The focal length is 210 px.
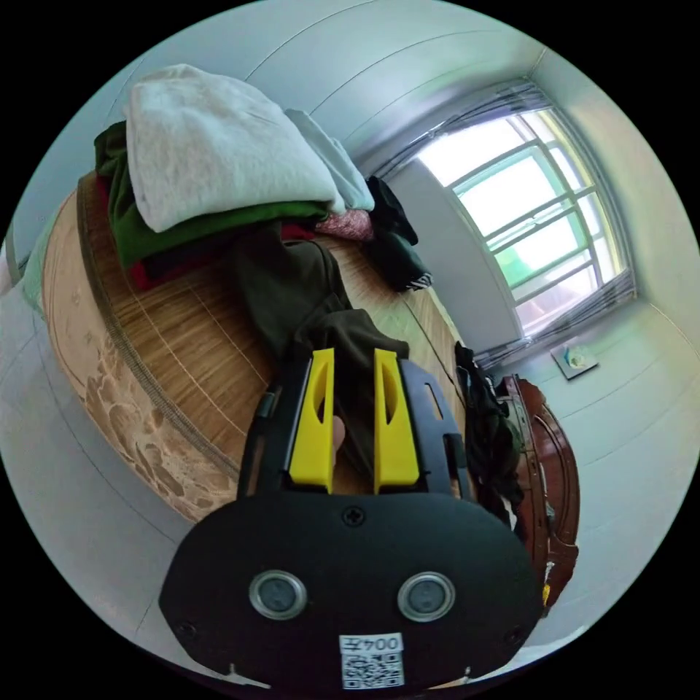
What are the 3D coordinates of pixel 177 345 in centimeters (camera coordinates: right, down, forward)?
(-20.5, -1.4, 18.8)

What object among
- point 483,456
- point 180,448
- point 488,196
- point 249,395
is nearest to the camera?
point 180,448

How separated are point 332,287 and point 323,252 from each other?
0.249ft

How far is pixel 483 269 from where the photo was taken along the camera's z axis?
6.839ft

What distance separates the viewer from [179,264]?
177 millimetres

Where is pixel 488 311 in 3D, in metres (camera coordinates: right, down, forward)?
(1.752, -0.588, 2.302)

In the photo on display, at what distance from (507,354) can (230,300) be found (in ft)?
10.352

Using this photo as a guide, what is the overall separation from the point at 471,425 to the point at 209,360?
1.114 m

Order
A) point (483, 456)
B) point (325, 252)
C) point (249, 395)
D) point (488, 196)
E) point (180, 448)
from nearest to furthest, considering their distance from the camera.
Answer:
point (180, 448) < point (249, 395) < point (325, 252) < point (483, 456) < point (488, 196)

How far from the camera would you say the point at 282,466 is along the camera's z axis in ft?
0.205

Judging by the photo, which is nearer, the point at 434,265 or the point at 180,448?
the point at 180,448

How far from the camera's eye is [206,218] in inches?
6.16

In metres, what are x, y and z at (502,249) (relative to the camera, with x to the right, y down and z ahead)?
(1.821, -1.310, 1.923)

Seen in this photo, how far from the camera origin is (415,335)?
2.653 feet

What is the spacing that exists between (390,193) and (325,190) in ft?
2.197

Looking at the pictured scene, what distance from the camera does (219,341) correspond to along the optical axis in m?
0.234

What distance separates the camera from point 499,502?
0.659 metres

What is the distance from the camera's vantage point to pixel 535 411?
5.394 ft

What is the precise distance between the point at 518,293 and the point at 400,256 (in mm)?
2456

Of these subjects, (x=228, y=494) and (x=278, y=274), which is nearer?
(x=228, y=494)

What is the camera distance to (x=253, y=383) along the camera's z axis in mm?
253

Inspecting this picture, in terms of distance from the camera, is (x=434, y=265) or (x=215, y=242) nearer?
(x=215, y=242)

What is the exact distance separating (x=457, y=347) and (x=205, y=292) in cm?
146.9
